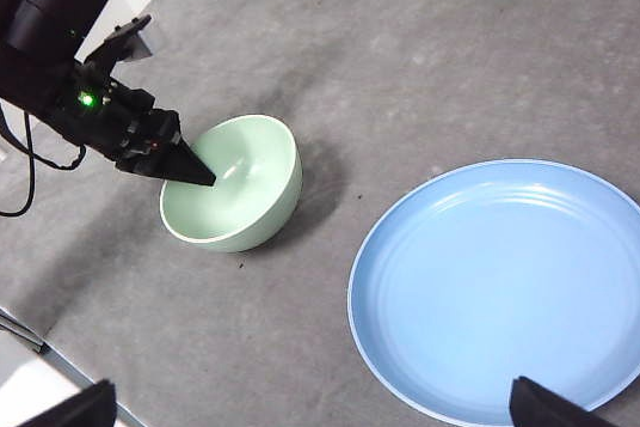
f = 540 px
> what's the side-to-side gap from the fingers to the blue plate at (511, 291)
135 millimetres right.
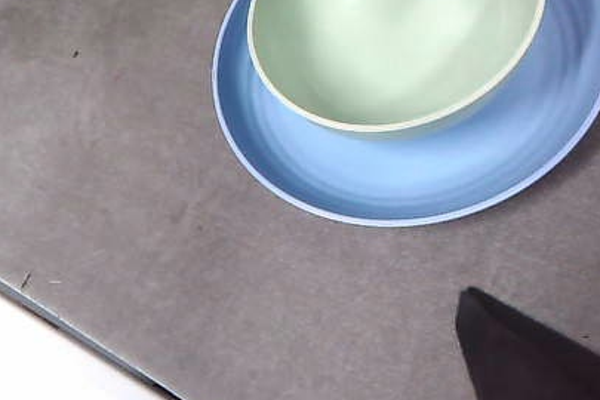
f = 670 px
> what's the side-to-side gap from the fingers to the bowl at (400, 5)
106 millimetres right.
